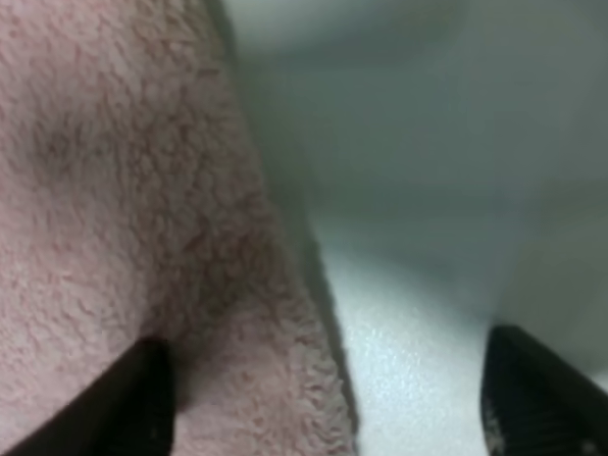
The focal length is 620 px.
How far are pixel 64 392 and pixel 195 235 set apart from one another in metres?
0.049

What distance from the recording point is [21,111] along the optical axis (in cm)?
11.5

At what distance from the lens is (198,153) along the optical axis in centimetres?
11.2

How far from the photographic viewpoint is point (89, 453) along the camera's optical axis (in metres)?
0.085

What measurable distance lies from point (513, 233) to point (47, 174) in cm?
8.7

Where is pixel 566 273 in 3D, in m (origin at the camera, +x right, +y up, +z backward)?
(0.046, -0.008, -0.111)

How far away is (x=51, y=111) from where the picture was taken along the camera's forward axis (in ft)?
0.373

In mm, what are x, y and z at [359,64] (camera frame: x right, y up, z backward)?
(9, 27, -104)

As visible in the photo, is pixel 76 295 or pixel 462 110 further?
pixel 76 295

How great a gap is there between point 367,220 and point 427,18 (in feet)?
0.118

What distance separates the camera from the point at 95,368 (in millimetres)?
131

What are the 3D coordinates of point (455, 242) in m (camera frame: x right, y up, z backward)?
(0.027, -0.003, -0.112)

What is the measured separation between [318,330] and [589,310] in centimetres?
5.0

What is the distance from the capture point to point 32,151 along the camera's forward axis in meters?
0.117

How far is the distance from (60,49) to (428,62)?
64mm

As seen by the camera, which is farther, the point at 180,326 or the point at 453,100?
the point at 180,326

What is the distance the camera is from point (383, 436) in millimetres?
129

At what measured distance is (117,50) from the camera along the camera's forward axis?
4.23 inches

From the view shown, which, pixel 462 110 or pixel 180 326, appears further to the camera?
pixel 180 326

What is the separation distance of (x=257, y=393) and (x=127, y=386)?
35 mm

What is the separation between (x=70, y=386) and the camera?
134 millimetres
